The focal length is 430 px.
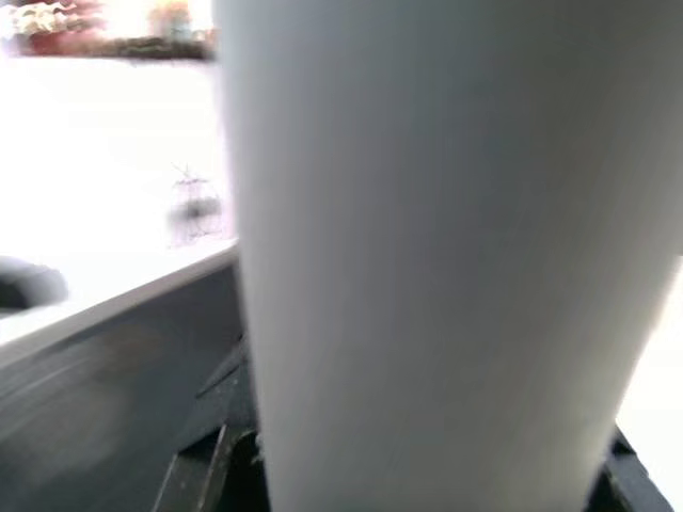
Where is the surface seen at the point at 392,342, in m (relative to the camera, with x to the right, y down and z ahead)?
(0.006, 0.010, 0.048)

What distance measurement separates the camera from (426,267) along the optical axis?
1.71 inches

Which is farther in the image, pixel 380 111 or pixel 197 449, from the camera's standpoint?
pixel 197 449

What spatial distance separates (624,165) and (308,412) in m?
0.04

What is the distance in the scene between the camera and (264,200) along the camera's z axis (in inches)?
1.93

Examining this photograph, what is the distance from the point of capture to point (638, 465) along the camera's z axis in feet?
0.20

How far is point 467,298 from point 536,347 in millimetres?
11

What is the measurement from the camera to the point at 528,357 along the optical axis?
47 millimetres

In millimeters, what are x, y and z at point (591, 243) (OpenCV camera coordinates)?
(25, -1, 43)

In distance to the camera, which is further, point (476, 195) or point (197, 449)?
point (197, 449)

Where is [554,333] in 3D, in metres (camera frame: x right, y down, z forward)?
(0.023, 0.009, 0.047)

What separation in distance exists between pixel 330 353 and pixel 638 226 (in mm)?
36

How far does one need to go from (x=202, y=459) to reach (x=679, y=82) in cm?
7.0

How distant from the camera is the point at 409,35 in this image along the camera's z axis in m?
0.04

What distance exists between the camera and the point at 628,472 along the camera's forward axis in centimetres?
6.2

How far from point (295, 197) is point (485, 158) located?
0.02 m

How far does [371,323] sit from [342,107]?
0.02 m

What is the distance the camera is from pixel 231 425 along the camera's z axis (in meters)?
0.06

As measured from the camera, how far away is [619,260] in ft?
0.15

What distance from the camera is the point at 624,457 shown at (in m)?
0.06
